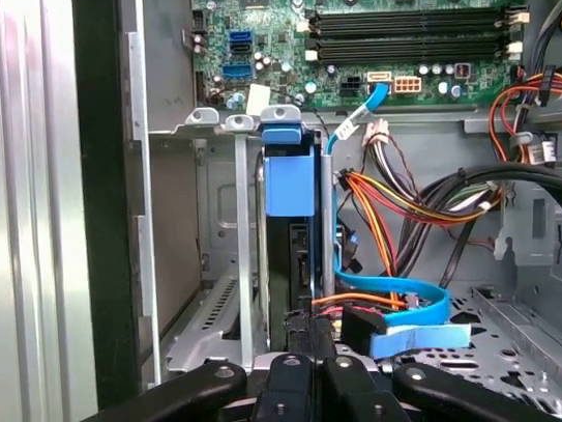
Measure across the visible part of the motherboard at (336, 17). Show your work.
True size ≈ 23.8 cm
Edge pixels: (194, 17), (527, 17)
Size in the image = 527 - 194 = 333 px
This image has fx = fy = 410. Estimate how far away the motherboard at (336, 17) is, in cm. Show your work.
Distance = focal length × true size / size in the image = 410 × 23.8 / 333 = 29.3 cm
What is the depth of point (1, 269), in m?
0.371
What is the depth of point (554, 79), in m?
0.266
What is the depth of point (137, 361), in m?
0.178
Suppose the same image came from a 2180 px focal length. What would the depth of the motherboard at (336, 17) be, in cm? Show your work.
Distance = focal length × true size / size in the image = 2180 × 23.8 / 333 = 155.8 cm
